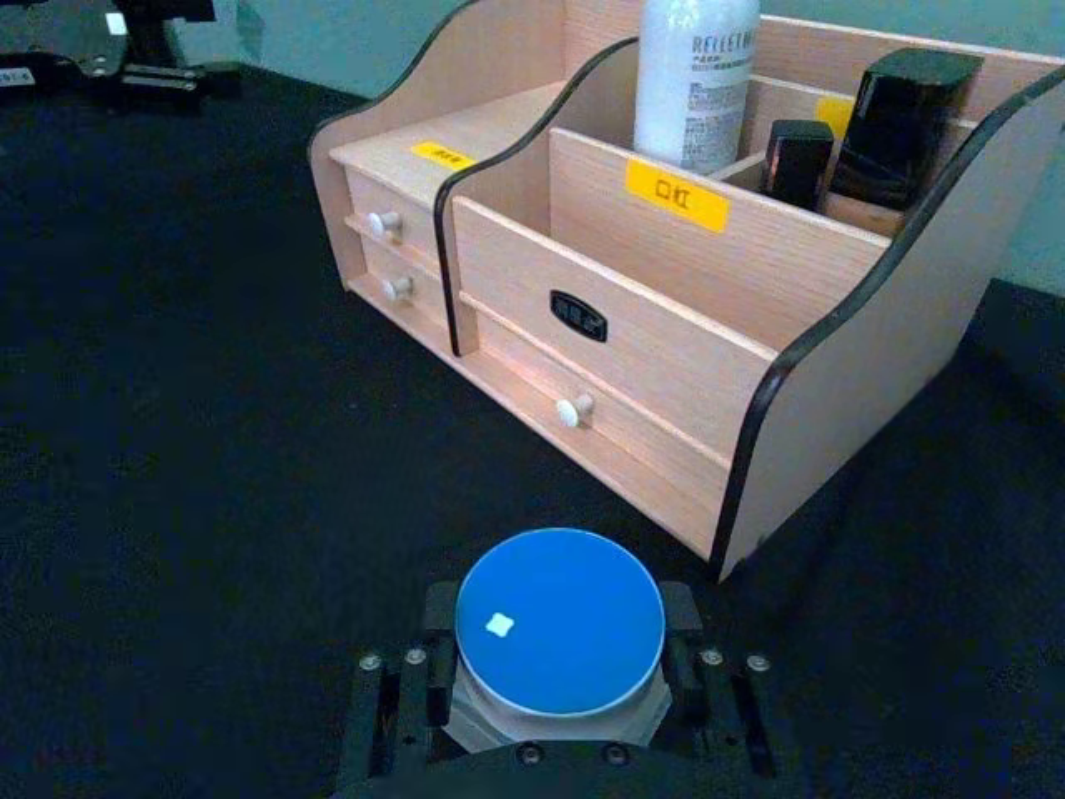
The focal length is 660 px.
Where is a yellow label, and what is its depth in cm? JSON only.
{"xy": [678, 195], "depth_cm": 25.5}
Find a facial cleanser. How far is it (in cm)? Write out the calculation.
Location: (698, 75)
Edge pixels: (638, 81), (746, 88)
Size in the image = √((746 - 638)² + (88 - 81)²) = 108 px
True size ≈ 4.2 cm
Distance = focal length · true size / size in the image = 660 · 4.2 / 108 = 25.7 cm
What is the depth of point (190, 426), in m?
0.310
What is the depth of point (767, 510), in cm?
22.8
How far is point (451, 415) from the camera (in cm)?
30.9
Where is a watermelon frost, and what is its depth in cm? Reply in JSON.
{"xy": [558, 621], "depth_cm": 14.4}
